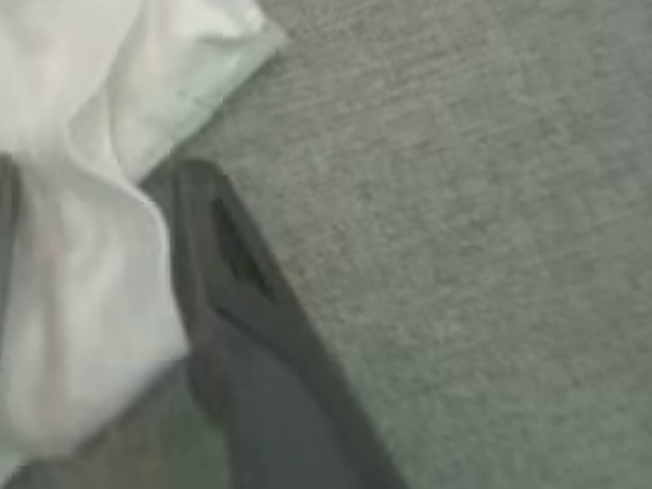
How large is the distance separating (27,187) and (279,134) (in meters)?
0.04

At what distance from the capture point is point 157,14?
0.291 feet

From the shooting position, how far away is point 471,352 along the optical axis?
106 mm

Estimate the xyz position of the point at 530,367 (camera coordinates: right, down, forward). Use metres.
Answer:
(0.022, 0.013, 0.107)

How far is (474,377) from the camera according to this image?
10.6 centimetres

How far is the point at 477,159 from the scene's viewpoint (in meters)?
0.11

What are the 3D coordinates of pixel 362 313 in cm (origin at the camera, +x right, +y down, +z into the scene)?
(0.4, 0.8, 10.5)

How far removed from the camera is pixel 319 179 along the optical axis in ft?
0.35

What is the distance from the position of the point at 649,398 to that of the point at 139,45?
6.9 centimetres

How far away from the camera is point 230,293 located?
0.07m

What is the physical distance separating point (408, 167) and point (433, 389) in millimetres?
26

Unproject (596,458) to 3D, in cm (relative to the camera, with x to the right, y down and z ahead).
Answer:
(2.8, 2.3, 10.7)

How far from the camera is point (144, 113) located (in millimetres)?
89

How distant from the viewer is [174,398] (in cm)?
10.0

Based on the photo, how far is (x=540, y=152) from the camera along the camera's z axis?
11.0 cm

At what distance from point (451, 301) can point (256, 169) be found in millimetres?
27
